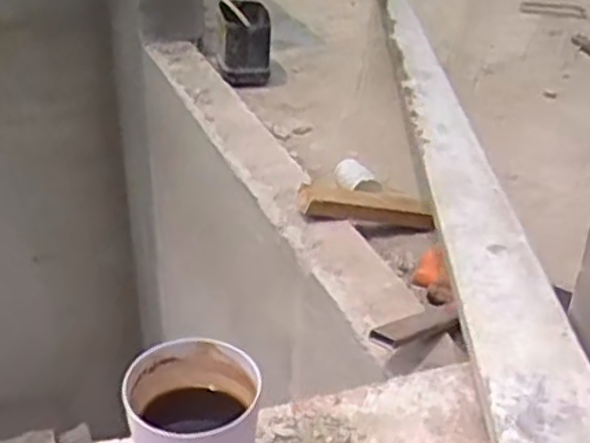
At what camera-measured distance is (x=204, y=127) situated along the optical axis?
1511 millimetres

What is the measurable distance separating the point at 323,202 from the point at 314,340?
0.206m

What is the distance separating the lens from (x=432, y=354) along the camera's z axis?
1.004m

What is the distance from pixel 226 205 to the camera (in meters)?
1.545

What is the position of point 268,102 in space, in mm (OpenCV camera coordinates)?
(-54, -247, 1678)

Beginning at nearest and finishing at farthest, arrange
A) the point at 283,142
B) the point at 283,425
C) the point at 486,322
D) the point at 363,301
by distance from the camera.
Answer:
1. the point at 283,425
2. the point at 486,322
3. the point at 363,301
4. the point at 283,142

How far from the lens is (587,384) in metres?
0.519

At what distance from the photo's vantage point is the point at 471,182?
0.891m

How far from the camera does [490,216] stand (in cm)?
76.5

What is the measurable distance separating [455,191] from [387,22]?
3.185 feet

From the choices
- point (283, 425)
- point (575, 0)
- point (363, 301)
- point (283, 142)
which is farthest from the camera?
point (575, 0)

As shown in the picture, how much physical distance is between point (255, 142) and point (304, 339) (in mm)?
438

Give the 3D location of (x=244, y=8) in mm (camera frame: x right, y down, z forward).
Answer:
(-105, -440, 1677)

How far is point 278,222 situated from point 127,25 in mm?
952

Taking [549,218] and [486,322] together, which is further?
[549,218]

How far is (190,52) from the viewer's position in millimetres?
1713

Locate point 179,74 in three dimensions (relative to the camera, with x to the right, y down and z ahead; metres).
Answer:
(-0.236, -0.300, 1.660)

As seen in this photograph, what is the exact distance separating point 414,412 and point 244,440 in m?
0.123

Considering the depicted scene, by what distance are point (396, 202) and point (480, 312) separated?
0.690 metres

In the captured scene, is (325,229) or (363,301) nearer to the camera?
(363,301)

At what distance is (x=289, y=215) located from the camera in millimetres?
1211

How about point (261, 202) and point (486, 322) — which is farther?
point (261, 202)

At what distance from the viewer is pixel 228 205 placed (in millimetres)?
1538
